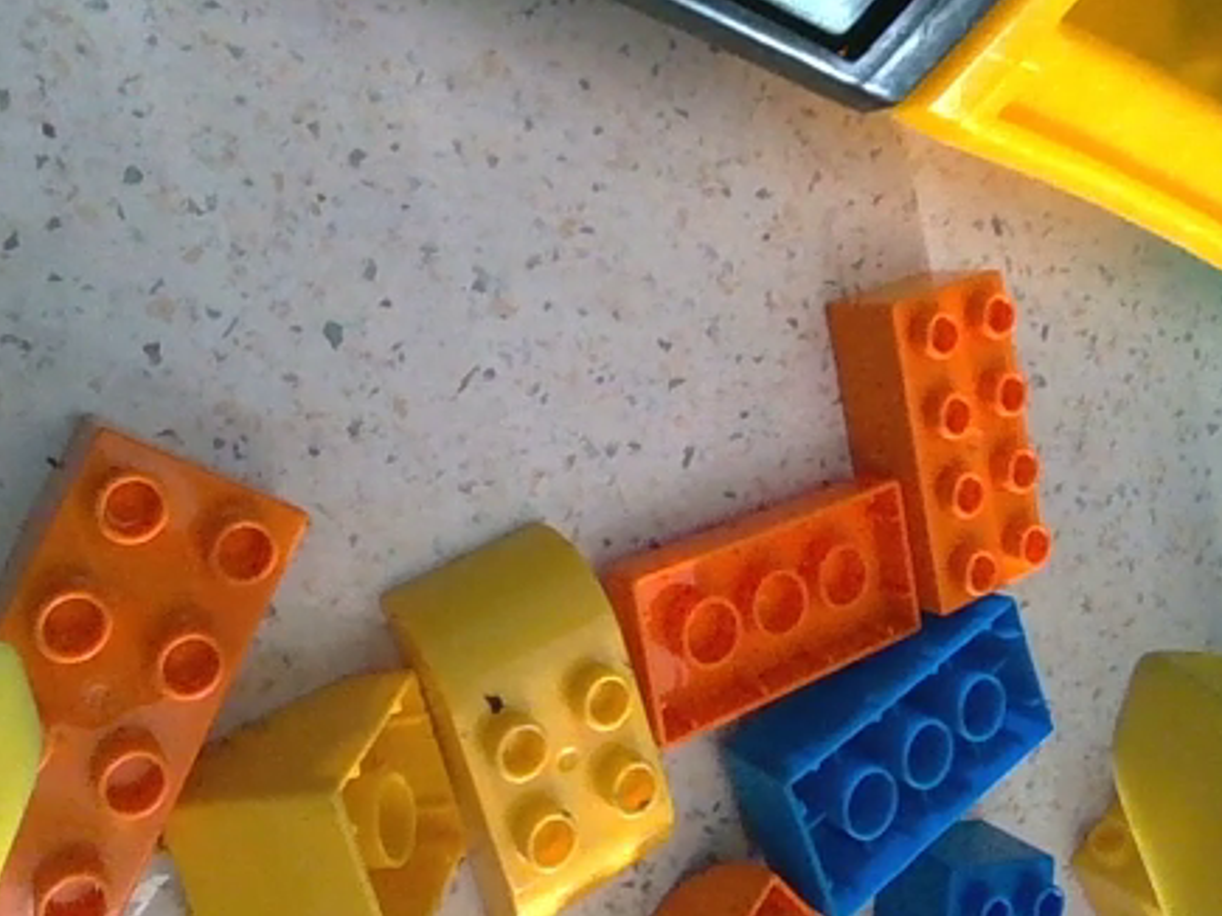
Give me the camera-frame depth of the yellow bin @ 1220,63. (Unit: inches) Somewhere near 10.6 inches.
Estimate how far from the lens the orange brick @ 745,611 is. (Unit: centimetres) About 20.1 centimetres from the camera.
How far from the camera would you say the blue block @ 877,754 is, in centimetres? 20.5 centimetres from the camera.
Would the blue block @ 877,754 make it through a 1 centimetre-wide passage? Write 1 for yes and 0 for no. 0
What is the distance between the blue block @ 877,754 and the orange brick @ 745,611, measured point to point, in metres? roughly 0.038 metres
